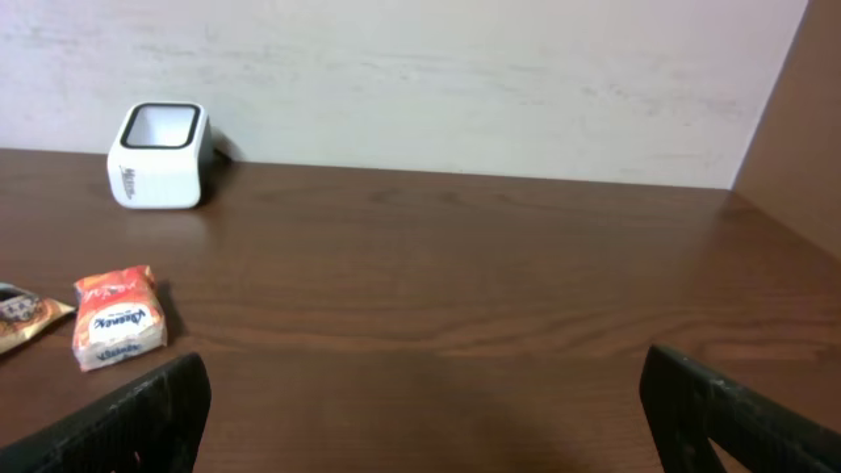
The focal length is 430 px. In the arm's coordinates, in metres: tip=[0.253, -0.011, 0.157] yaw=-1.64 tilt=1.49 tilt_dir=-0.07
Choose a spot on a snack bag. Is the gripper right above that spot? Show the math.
Snack bag: at (121, 323)
Spot straight below the gripper: below the image
Error right in the image ≈ -0.190 m
Error up in the image ≈ 0.148 m
Image right, in the arm's axes = (cos(yaw), sin(yaw)) = (cos(-1.64), sin(-1.64)) = (-0.069, -0.998)
Image up, in the arm's axes = (-sin(yaw), cos(yaw)) = (0.998, -0.069)
Move = error right × image right + error up × image up = -0.190 × (-0.069, -0.998) + 0.148 × (0.998, -0.069) = (0.161, 0.179) m
Goal = tip + move = (0.253, -0.011) + (0.161, 0.179) = (0.414, 0.168) m
Distance to move = √(0.161² + 0.179²) = 0.241 m
Lined up (within 0.02 m)? 0.241 ≥ 0.02, so no
